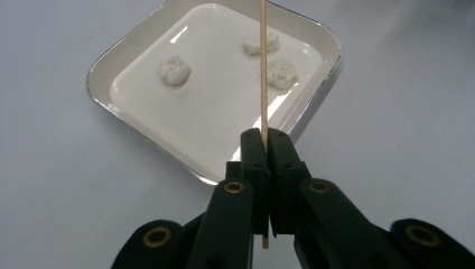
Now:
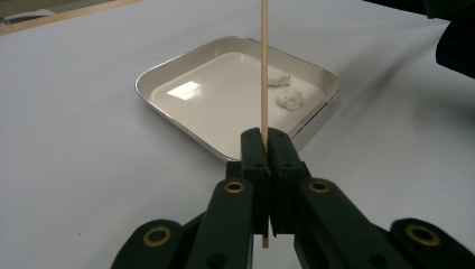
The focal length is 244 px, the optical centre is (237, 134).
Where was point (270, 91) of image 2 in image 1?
[255, 63]
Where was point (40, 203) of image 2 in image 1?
[18, 252]
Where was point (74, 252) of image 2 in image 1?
out of view
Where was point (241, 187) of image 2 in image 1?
on the gripper
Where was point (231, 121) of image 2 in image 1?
[211, 114]
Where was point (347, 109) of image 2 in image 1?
[350, 75]
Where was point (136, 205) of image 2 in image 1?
[120, 240]
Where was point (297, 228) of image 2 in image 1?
on the gripper
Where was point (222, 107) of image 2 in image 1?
[199, 94]
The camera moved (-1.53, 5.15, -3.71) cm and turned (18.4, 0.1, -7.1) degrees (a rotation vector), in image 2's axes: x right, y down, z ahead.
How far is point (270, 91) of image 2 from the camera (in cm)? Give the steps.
Match in image 1: (255, 63)
Lens distortion: small
Without the rotation = (255, 63) rotated by (-18.4, -0.1, 7.1) degrees = (257, 146)
Parallax in y = 146 - 91 = 55 px
Pixels from centre = 146 - 134 = 12 px
Depth = (focal length * move down - pixels from centre * move ahead) / parallax = (244 * 5.15 - 12 * (-3.71)) / 55 = (1256.6 - (-44.52)) / 55 = 1301.12 / 55 = 23.7 cm
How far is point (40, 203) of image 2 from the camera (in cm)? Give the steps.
Match in image 1: (18, 252)
Lens distortion: small
Without the rotation = (18, 252) rotated by (-18.4, -0.1, 7.1) degrees = (-54, 332)
Parallax in y = 332 - 203 = 129 px
Pixels from centre = 332 - 134 = 198 px
Depth = (focal length * move down - pixels from centre * move ahead) / parallax = (244 * 5.15 - 198 * (-3.71)) / 129 = (1256.6 - (-734.58)) / 129 = 1991.18 / 129 = 15.4 cm
